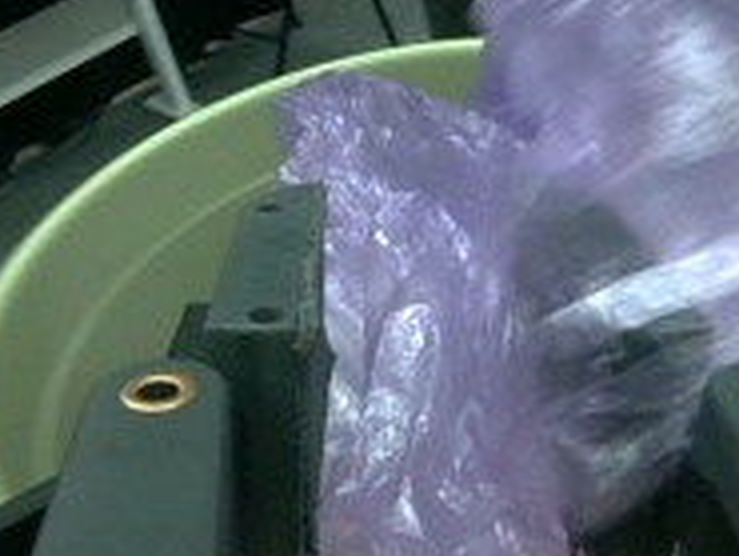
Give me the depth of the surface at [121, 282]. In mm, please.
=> That's 277 mm.
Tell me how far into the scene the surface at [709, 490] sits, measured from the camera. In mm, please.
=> Estimated at 77 mm.
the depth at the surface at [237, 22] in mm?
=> Maybe 2371 mm.
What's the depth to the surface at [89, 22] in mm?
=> I'd estimate 1987 mm.
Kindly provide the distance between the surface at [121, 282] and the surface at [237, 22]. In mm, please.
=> That's roughly 2229 mm.
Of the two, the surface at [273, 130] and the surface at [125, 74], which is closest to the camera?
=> The surface at [273, 130] sits closer.
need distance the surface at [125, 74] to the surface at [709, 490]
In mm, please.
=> That's roughly 2380 mm.
